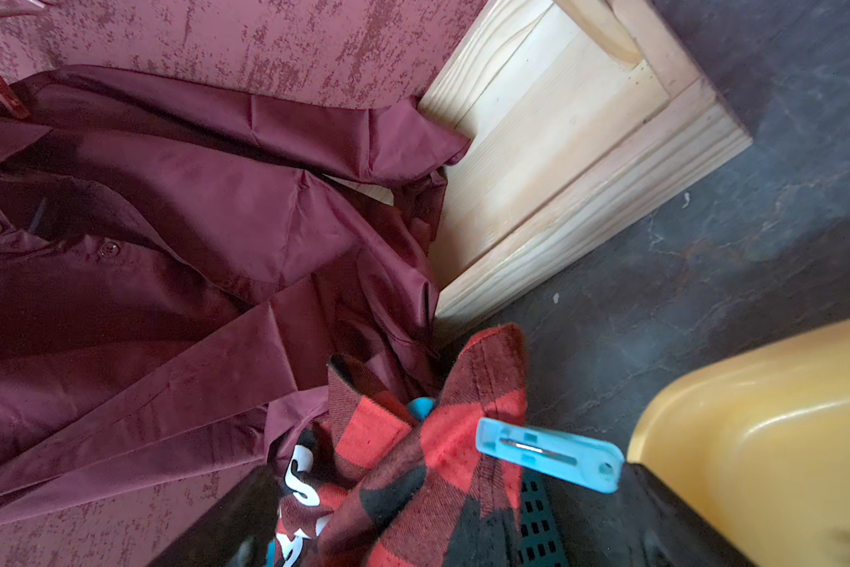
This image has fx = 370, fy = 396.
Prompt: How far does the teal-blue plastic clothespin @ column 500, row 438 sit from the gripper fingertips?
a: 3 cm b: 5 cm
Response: b

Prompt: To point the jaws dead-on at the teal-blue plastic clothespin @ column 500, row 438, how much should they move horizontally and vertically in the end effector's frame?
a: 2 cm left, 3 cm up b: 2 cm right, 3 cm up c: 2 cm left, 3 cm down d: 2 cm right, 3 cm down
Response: d

